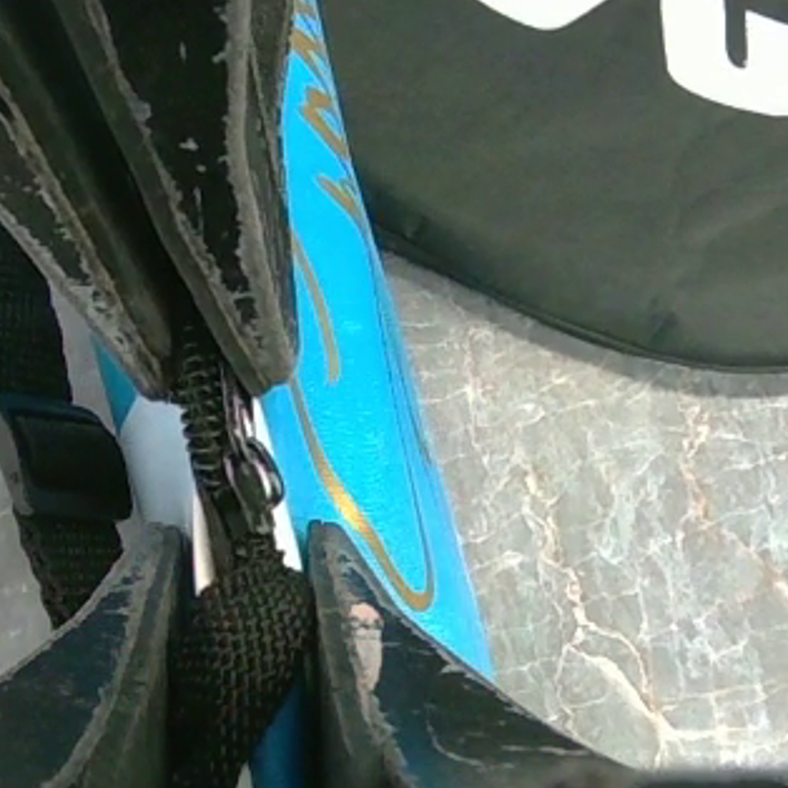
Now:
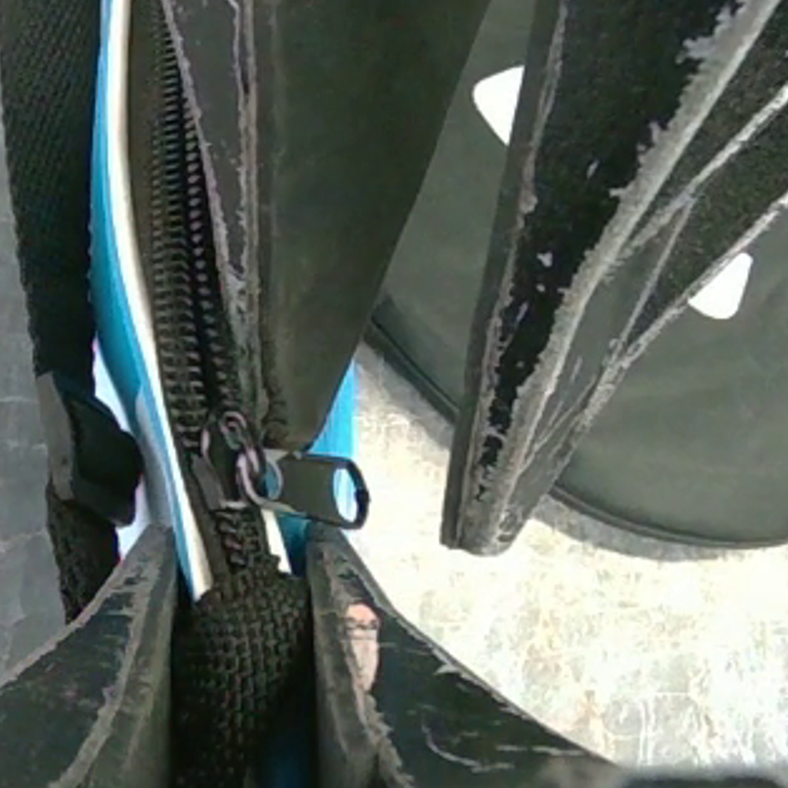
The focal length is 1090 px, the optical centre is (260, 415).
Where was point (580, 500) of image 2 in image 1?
[690, 359]
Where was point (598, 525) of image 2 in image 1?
[726, 377]
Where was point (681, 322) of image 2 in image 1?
[739, 137]
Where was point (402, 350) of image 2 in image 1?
[456, 265]
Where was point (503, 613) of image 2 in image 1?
[645, 496]
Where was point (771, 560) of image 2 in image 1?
out of view
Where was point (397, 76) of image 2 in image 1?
moved
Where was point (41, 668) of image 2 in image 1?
on the gripper
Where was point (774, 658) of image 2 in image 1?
out of view
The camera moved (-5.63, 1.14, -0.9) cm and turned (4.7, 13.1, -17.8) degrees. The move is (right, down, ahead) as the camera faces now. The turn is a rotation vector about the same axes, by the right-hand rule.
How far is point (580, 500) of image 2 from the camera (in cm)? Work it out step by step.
Same point in image 1: (690, 359)
Lens distortion: small
With the camera's turn undone = (690, 359) rotated by (-4.7, -13.1, 17.8) degrees = (409, 538)
Shift in x = 409 - 580 = -171 px
Pixels from centre = 409 - 260 = 149 px
Depth = (focal length * move right - pixels from centre * move ahead) / shift = (1090 * (-5.63) - 149 * (-0.9)) / (-171) = (-6136.7 - (-134.1)) / (-171) = -6002.6 / (-171) = 35.1 cm
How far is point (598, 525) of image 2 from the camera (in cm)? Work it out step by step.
Same point in image 1: (726, 377)
Lens distortion: small
With the camera's turn undone = (726, 377) rotated by (-4.7, -13.1, 17.8) degrees = (435, 564)
Shift in x = 435 - 598 = -163 px
Pixels from centre = 435 - 260 = 175 px
Depth = (focal length * move right - pixels from centre * move ahead) / shift = (1090 * (-5.63) - 175 * (-0.9)) / (-163) = (-6136.7 - (-157.5)) / (-163) = -5979.2 / (-163) = 36.7 cm
